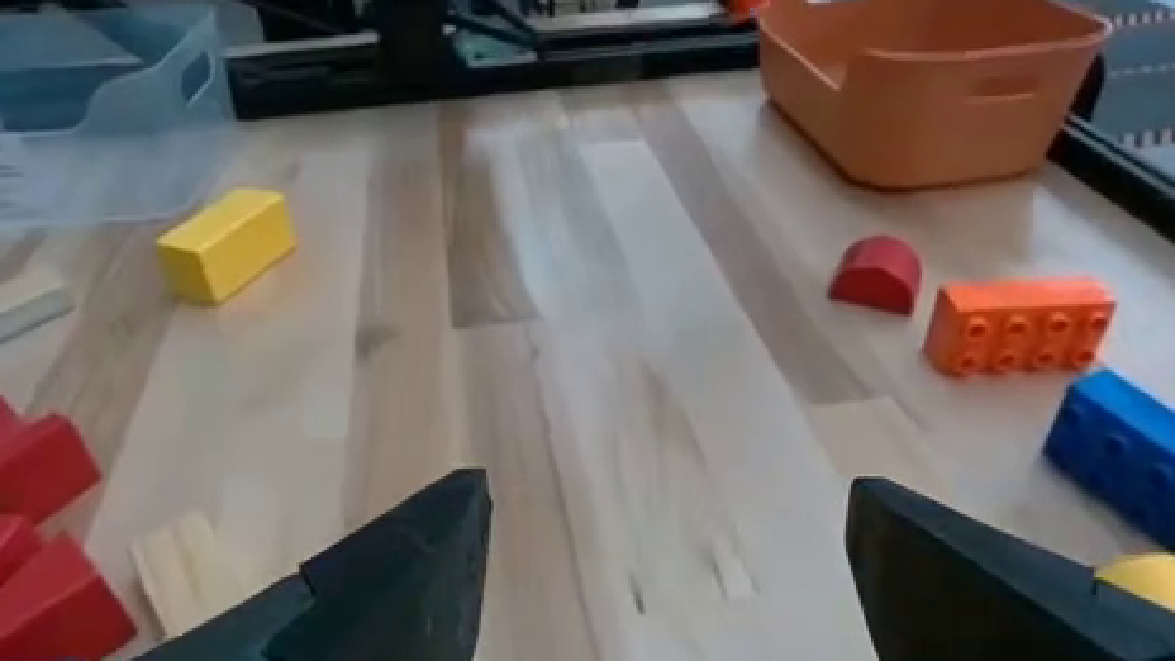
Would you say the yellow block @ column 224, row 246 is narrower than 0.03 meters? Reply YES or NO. NO
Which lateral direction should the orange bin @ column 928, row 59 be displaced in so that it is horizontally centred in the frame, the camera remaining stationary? Left
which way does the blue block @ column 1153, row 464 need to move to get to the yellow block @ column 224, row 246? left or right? Left
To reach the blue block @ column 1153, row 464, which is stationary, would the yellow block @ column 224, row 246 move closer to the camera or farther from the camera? Closer
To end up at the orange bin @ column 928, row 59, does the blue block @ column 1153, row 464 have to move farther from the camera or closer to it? Farther
